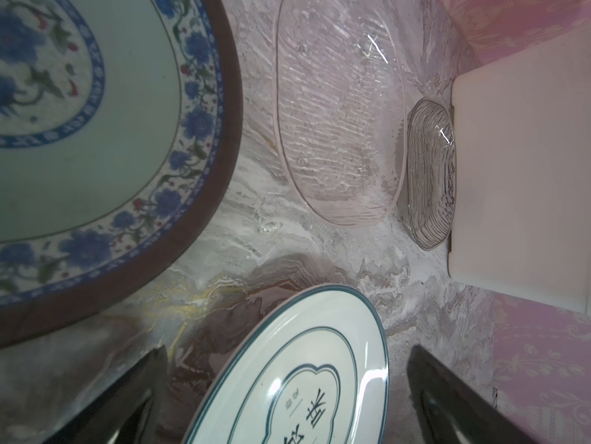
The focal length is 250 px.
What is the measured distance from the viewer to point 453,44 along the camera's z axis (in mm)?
360

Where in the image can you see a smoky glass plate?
(430, 173)

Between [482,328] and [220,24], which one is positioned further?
[482,328]

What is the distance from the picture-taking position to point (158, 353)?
3.54 inches

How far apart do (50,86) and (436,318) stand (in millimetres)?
417

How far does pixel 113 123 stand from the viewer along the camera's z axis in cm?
8.9

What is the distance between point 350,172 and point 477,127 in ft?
0.779

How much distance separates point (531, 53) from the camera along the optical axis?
0.280m

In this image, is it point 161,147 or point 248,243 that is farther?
point 248,243

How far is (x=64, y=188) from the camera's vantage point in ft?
0.263

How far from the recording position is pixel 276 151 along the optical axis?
0.480 feet

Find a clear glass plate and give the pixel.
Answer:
(338,115)

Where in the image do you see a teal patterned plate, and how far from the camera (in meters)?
(51,153), 0.078 meters

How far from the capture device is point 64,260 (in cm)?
7.9

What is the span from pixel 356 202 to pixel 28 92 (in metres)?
0.188

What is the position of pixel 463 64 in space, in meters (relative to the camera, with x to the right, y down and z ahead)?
(0.261, -0.230, 0.394)

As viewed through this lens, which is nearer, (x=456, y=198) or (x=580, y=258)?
(x=580, y=258)

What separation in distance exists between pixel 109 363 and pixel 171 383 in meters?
0.028

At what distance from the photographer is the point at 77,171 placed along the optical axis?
82mm

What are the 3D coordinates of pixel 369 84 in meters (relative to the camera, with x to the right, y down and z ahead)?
(0.062, -0.110, 0.212)
